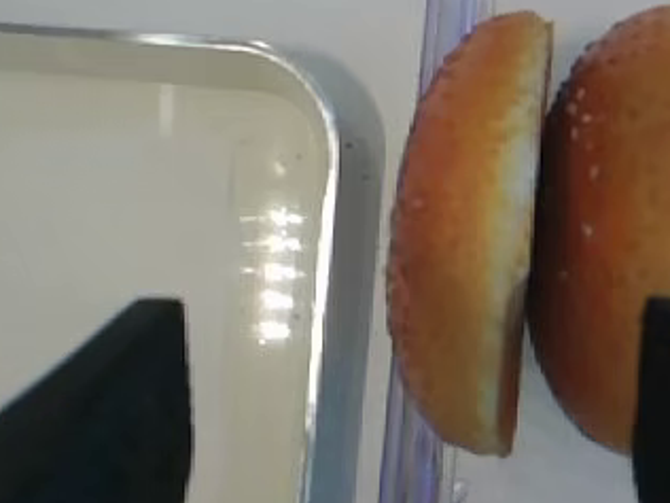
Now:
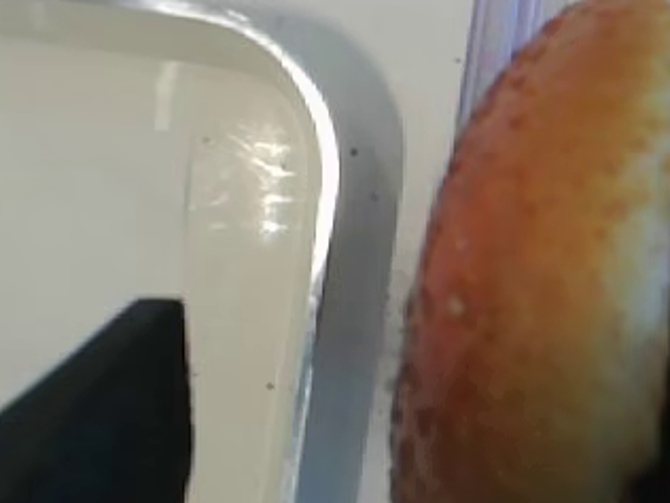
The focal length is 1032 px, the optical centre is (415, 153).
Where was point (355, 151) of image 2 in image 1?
[350, 144]
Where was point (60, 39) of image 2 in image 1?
[139, 76]
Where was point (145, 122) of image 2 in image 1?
[201, 131]
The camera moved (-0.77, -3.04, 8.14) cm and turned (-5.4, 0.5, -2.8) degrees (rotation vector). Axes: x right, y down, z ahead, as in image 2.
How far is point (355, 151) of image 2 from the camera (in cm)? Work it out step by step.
Match in image 1: (350, 144)
Lens distortion: small
Without the rotation = (350, 144) rotated by (5.4, -0.5, 2.8) degrees = (343, 43)
Parallax in y = 43 - 151 = -108 px
Pixels from centre = 43 - 153 = -110 px
Depth = (focal length · move down - pixels from centre · move ahead) / parallax = (1032 · (-3.04) - (-110) · 8.14) / (-108) = (-3137.28 - (-895.4)) / (-108) = -2241.88 / (-108) = 20.8 cm
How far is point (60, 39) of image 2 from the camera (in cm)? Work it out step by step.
Match in image 1: (139, 76)
Lens distortion: small
Without the rotation = (139, 76) rotated by (5.4, -0.5, 2.8) degrees = (132, -37)
Parallax in y = -37 - 39 = -76 px
Pixels from centre = -37 - 153 = -190 px
Depth = (focal length · move down - pixels from centre · move ahead) / parallax = (1032 · (-3.04) - (-190) · 8.14) / (-76) = (-3137.28 - (-1546.6)) / (-76) = -1590.68 / (-76) = 20.9 cm
